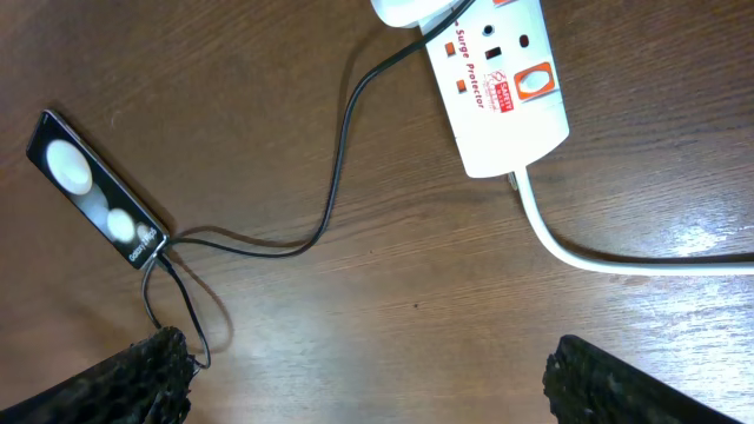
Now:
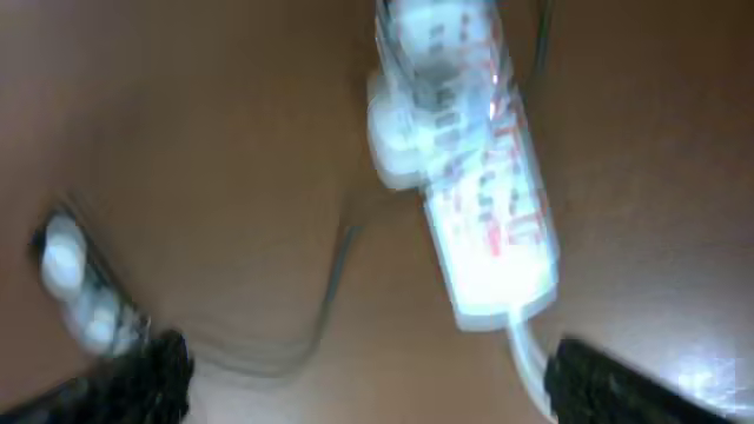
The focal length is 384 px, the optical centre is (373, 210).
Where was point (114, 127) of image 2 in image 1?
[83, 17]
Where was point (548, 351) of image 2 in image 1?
[555, 209]
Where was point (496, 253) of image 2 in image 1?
[505, 109]
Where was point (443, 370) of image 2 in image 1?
[452, 237]
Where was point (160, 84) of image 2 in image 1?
out of view
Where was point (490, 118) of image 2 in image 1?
out of view
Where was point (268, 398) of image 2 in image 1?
[288, 279]
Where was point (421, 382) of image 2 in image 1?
[431, 250]
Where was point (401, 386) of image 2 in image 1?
[412, 256]
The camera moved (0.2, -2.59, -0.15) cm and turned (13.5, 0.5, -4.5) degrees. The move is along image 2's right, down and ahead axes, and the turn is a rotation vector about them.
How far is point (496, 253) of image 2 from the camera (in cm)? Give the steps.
Same point in image 1: (505, 109)
Lens distortion: small
With the camera's turn undone = (505, 109) rotated by (-13.5, -0.5, 4.5) degrees = (501, 212)
Parallax in y = 212 − 253 = -41 px
Pixels from centre = 212 − 210 = 2 px
Depth = (focal length × move down − pixels from centre × move ahead) / parallax = (384 × (-2.59) − 2 × (-0.15)) / (-41) = (-994.56 − (-0.3)) / (-41) = -994.26 / (-41) = 24.3 cm
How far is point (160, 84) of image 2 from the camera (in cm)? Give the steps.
Same point in image 1: out of view, so can't triangulate
Depth ≈ 32.3 cm
